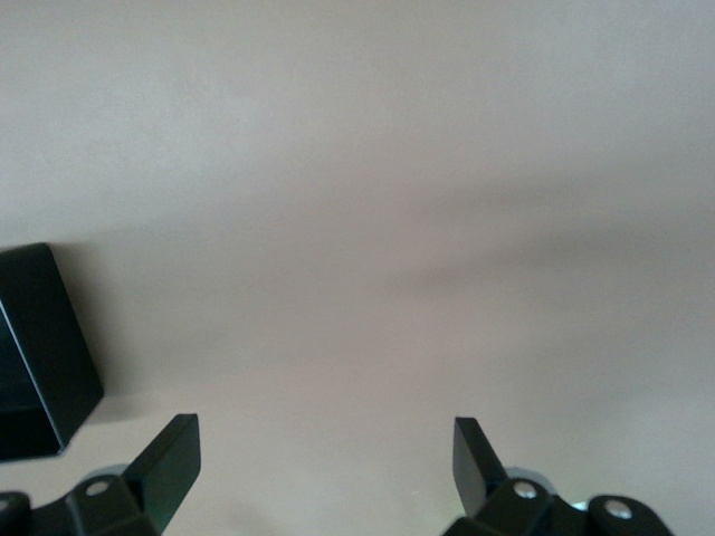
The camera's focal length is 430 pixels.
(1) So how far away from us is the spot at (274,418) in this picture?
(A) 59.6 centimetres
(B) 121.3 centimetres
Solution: A
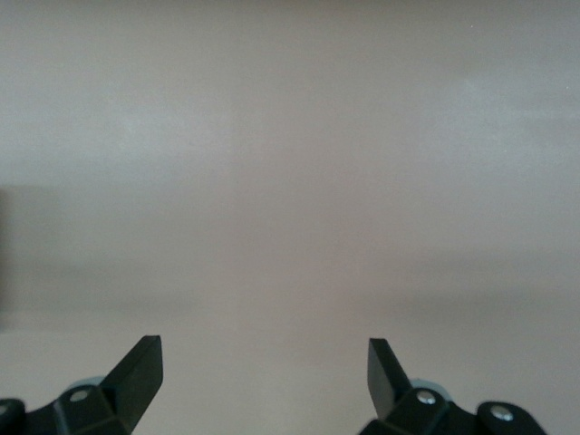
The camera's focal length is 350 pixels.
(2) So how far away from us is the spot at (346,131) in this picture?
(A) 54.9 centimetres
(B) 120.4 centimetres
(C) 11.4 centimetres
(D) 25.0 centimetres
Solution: A
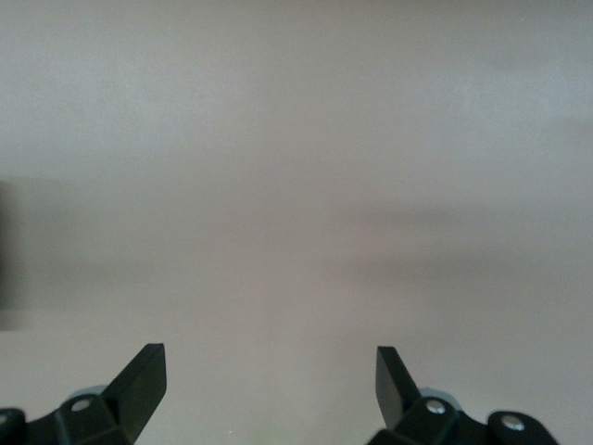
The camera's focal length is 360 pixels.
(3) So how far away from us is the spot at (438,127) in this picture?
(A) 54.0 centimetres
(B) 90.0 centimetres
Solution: A
